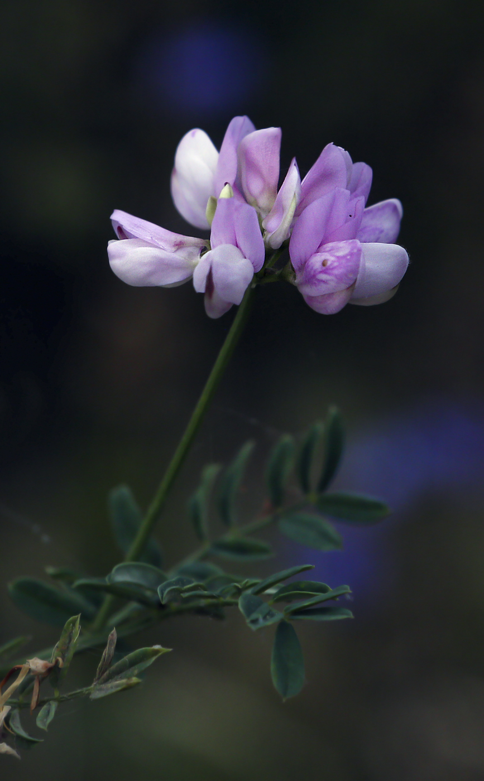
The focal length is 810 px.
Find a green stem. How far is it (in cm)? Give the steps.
Position in the image: (182, 446)
Edge pixels: (95, 631), (253, 289)
Span in pixels = sqrt((253 - 95)^2 + (631 - 289)^2) = 377 px
True span ≈ 3.7 cm
Depth = focal length * true span / span in pixels = 810 * 3.7 / 377 = 7.9 cm
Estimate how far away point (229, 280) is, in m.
0.074
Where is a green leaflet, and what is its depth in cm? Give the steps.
Position in the image: (48, 601)
Edge pixels: (9, 589), (94, 615)
Span in pixels = sqrt((94 - 9)^2 + (615 - 589)^2) = 89 px
True span ≈ 1.1 cm
Depth = focal length * true span / span in pixels = 810 * 1.1 / 89 = 10.0 cm
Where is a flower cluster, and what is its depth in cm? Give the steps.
Position in the image: (267, 224)
Edge pixels: (113, 215), (396, 234)
Span in pixels = sqrt((396 - 113)^2 + (234 - 215)^2) = 284 px
True span ≈ 2.7 cm
Depth = focal length * true span / span in pixels = 810 * 2.7 / 284 = 7.7 cm
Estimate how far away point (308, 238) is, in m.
0.077
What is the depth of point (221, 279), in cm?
7.4
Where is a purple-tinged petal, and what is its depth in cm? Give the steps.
Position in the image: (194, 177)
Edge pixels: (191, 224), (196, 128)
Span in pixels = sqrt((196 - 191)^2 + (224 - 128)^2) = 96 px
True span ≈ 1.0 cm
Depth = focal length * true span / span in pixels = 810 * 1.0 / 96 = 8.4 cm
